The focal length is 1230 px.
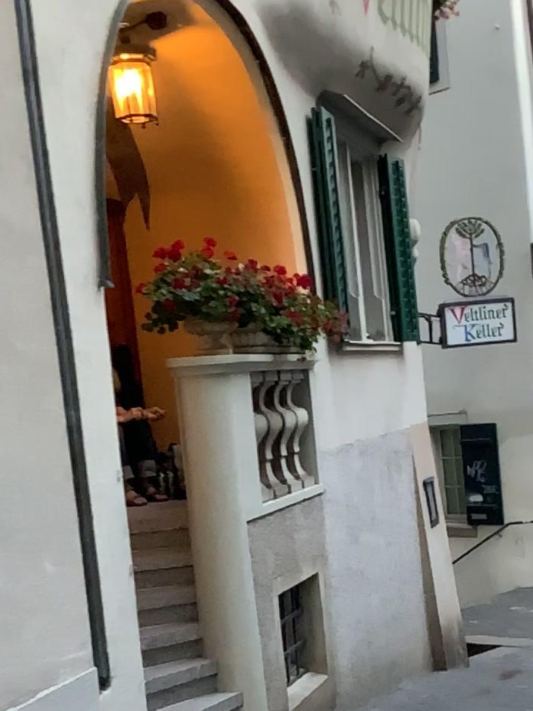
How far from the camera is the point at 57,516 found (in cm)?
477

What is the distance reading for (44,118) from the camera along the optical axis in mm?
4952

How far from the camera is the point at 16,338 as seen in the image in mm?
4601

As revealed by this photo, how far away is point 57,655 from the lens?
461 centimetres

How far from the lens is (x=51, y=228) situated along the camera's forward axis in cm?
496
